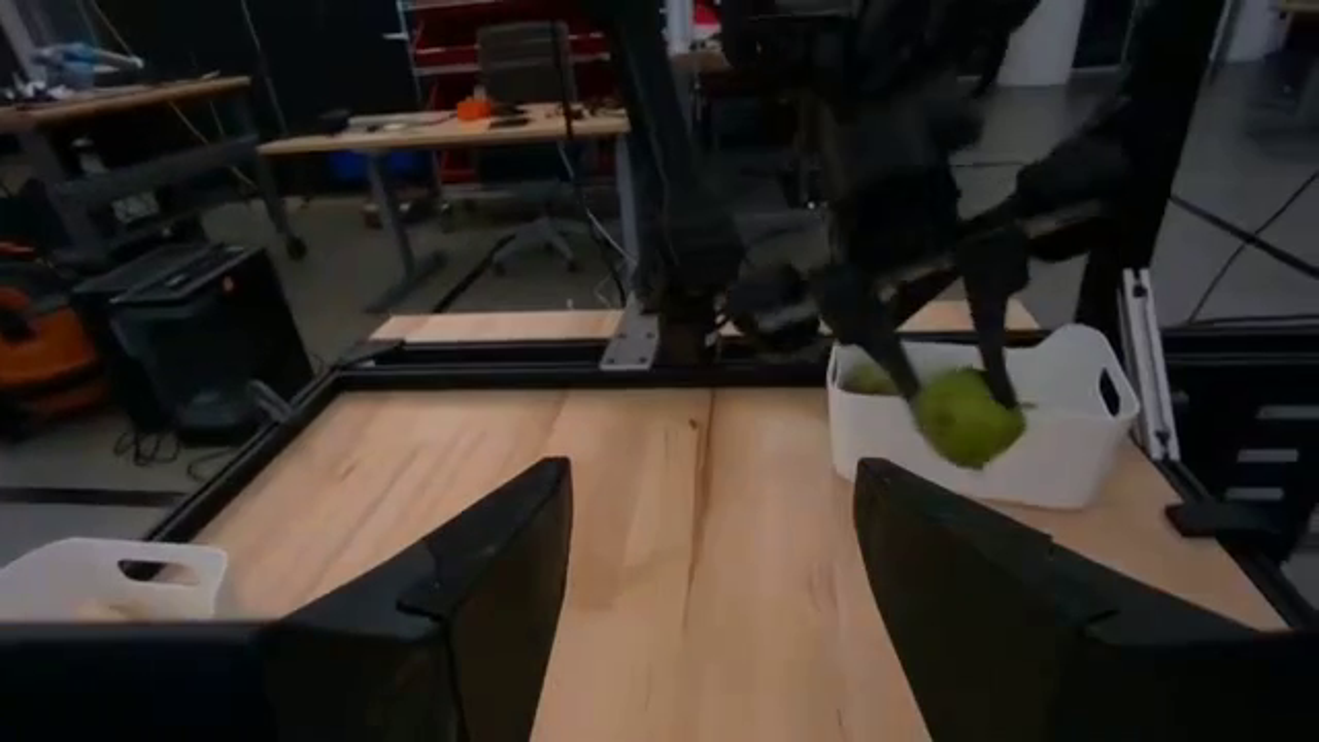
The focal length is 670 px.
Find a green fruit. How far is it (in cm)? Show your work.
Location: (973, 429)
Endpoints: (929, 381), (1000, 452)
Size in pixels = sqrt((1000 - 929)^2 + (452 - 381)^2) = 100 px
Real size: about 4.6 cm
Depth = focal length * real size / size in pixels = 670 * 4.6 / 100 = 30.8 cm
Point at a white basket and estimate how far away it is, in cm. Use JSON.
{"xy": [1052, 470], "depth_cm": 44.2}
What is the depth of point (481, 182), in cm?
349.7
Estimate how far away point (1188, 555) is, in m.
0.414
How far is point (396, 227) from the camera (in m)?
3.234
